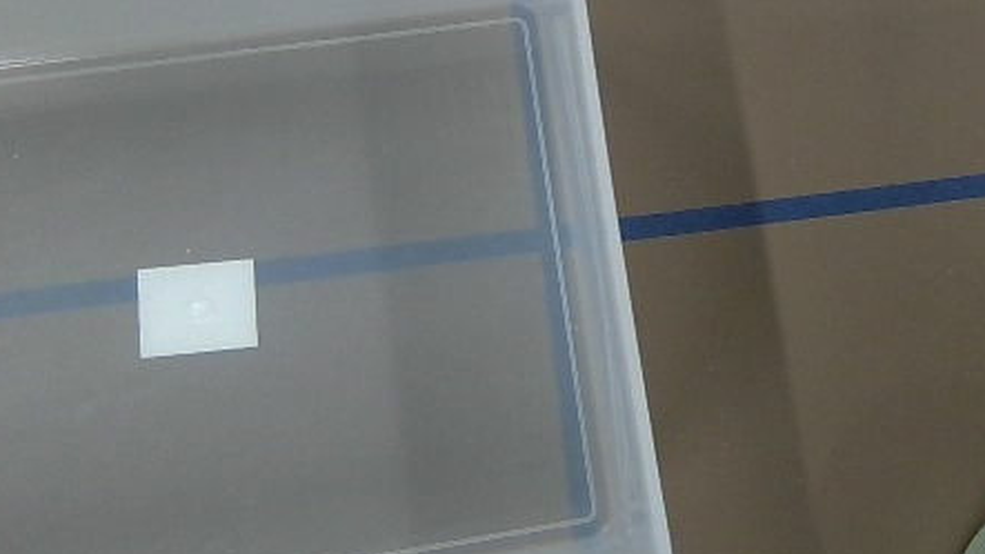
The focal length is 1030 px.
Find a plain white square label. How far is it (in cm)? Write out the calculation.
Location: (199, 308)
Opposite edges: (139, 314), (256, 303)
Apparent span = sqrt((256 - 139)^2 + (314 - 303)^2) = 118 px
Actual span ≈ 4.5 cm
Depth = focal length * actual span / apparent span = 1030 * 4.5 / 118 = 39.3 cm
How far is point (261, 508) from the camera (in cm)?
40.0
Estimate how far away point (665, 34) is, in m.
0.448
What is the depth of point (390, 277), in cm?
41.9
